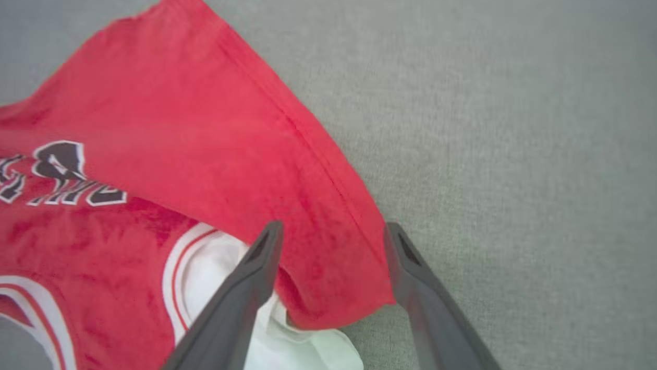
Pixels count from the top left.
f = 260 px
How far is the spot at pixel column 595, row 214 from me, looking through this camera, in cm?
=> 16.4 centimeters.
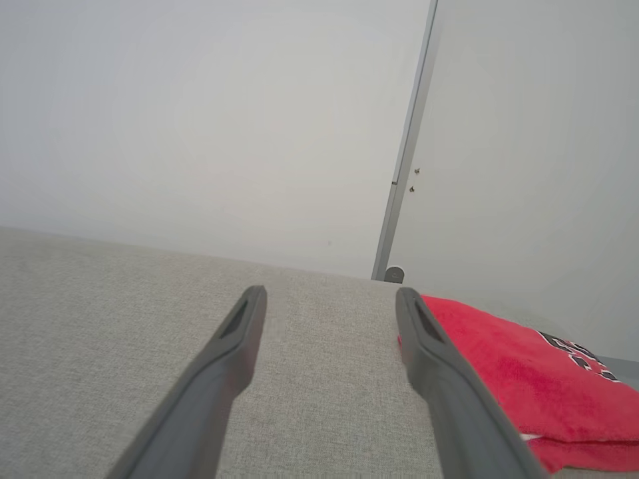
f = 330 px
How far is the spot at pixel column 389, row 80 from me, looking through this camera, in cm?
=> 51.7 centimeters.
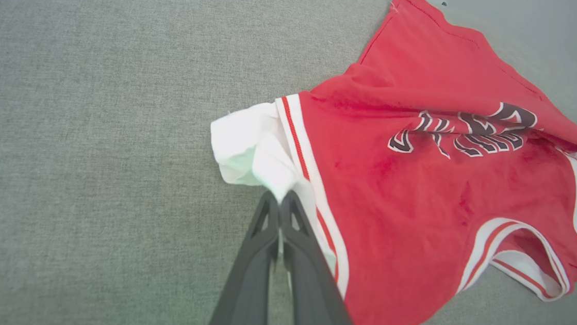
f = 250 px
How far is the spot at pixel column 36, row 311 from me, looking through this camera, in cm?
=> 11.5 centimeters.
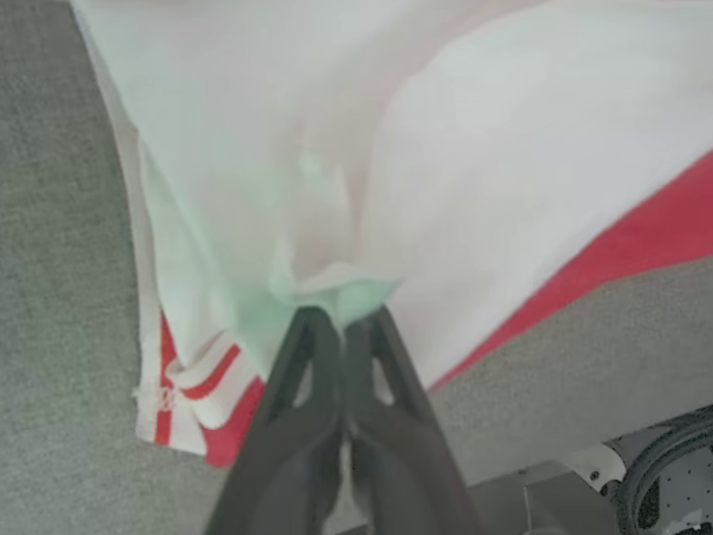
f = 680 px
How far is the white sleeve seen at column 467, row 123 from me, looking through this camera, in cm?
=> 15.1 centimeters.
